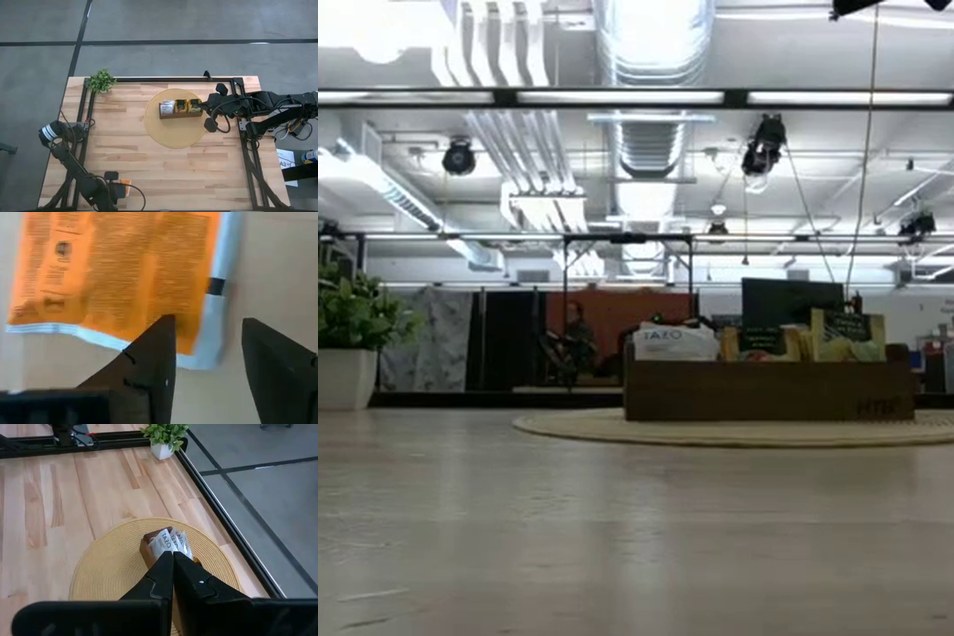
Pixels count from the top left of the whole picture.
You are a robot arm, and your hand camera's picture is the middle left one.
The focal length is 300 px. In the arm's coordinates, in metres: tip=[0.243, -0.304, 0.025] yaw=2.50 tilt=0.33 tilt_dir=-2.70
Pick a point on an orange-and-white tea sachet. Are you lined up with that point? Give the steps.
Orange-and-white tea sachet: at (118, 266)
Where the gripper would land: (207, 323)
Error right in the picture ~ -0.035 m
Error up in the picture ~ 0.023 m
Picture right, in the arm's axes = (cos(yaw), sin(yaw)) = (cos(2.50), sin(2.50)) = (-0.801, 0.598)
Picture up, in the arm's axes = (-sin(yaw), cos(yaw)) = (-0.598, -0.801)
Move = error right * picture right + error up * picture up = -0.035 * (-0.801, 0.598) + 0.023 * (-0.598, -0.801) = (0.014, -0.039) m
Target = tip + move = (0.243, -0.304) + (0.014, -0.039) = (0.257, -0.343) m
Length of the move = sqrt(0.014**2 + (-0.039)**2) = 0.041 m
Lined up (within 0.02 m)? 0.041 >= 0.02, so no
